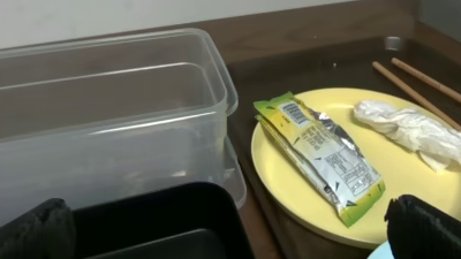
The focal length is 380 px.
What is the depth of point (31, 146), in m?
0.22
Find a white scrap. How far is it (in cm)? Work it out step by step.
Location: (420, 130)
Edge pixels: (410, 150), (429, 117)
Span in pixels = √((429 - 410)² + (150 - 117)²) = 38 px
Real span ≈ 3.3 cm
Distance from the camera = focal length · real span / span in pixels = 380 · 3.3 / 38 = 33.0 cm
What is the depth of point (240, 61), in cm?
47.4
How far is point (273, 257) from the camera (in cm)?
25.6
